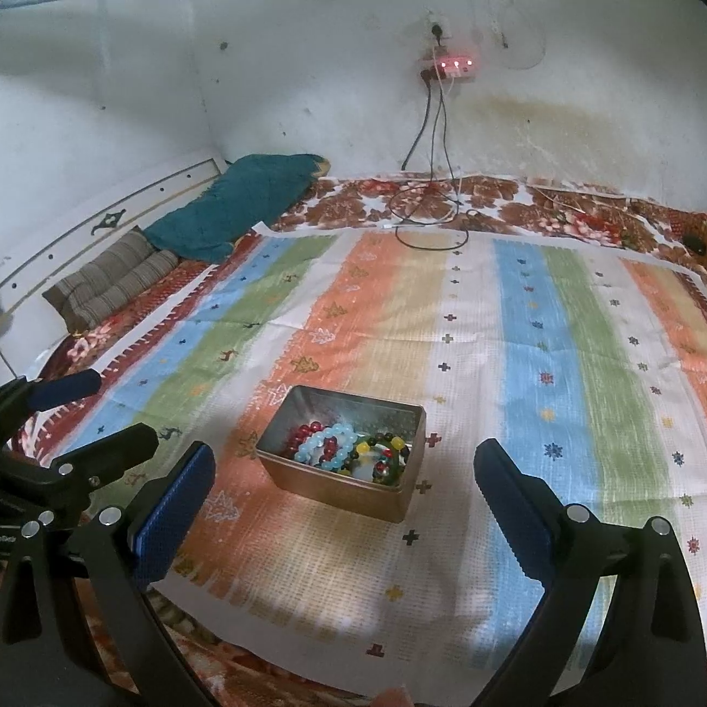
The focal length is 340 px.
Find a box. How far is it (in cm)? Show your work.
Pixel: (307, 403)
Opposite edges: (326, 503), (354, 395)
Apparent size = √((354 − 326)² + (503 − 395)²) = 112 px
Physical size ≈ 10.9 cm
Depth = focal length × physical size / apparent size = 340 × 10.9 / 112 = 33.1 cm
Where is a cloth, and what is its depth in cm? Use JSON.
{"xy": [258, 185], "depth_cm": 93.8}
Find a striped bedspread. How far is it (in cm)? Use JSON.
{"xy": [618, 381], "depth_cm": 34.7}
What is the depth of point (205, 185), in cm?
111.8
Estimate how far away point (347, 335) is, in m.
0.504
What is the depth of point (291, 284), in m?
0.650
